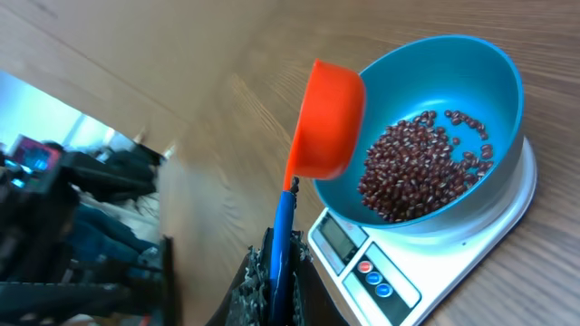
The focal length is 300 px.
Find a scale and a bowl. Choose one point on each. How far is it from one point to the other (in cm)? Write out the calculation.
Scale: pixel (395, 272), depth: about 25.7 cm
Bowl: pixel (448, 72), depth: about 25.1 cm
Offset across the image: about 17.9 cm
Depth offset = 25.7 - 25.1 = 0.6 cm
Total distance = sqrt(offset across the image^2 + depth offset^2) = sqrt(17.9^2 + 0.6^2) = 17.9 cm
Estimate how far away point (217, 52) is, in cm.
90.3
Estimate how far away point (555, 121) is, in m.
0.243
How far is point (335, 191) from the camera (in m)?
0.268
